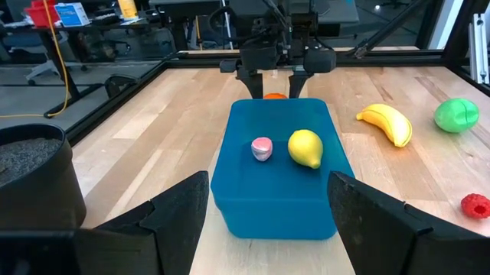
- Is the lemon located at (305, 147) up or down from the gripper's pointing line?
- Down
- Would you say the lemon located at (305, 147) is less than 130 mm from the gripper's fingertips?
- No
